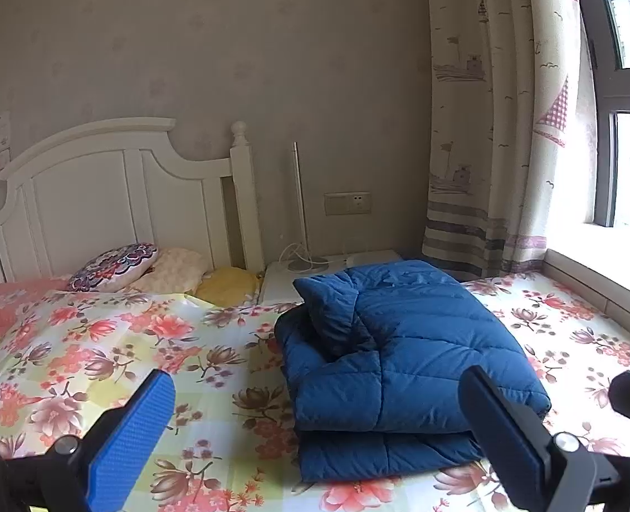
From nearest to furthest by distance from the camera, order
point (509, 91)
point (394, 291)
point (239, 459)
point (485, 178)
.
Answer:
point (239, 459), point (394, 291), point (509, 91), point (485, 178)

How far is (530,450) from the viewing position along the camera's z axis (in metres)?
0.06

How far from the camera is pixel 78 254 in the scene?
1268mm

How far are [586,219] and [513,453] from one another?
45.95 inches

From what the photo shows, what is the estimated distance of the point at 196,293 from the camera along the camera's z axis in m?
1.11

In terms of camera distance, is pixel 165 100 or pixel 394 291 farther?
pixel 165 100

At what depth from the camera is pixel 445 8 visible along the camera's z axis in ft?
2.92

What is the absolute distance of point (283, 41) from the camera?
1143 millimetres

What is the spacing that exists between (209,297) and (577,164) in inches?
49.35

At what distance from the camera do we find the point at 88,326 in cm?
49.1

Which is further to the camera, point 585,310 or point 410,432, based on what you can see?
point 585,310

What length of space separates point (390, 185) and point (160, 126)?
93.0cm

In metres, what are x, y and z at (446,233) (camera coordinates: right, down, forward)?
(0.422, -0.075, 1.054)

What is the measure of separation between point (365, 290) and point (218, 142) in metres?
0.97

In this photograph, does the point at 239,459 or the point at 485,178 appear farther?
the point at 485,178

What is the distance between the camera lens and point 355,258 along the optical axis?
1.30 metres

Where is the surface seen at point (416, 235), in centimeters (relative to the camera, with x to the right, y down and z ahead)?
(42.1, -8.6, 138.5)

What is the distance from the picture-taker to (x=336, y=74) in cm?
119.2

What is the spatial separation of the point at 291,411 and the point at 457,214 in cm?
86.5

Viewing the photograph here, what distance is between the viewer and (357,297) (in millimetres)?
478

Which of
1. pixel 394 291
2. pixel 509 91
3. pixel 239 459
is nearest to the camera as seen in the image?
pixel 239 459

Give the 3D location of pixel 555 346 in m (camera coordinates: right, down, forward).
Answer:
(0.372, 0.134, 0.424)

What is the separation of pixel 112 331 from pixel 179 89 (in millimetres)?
1034
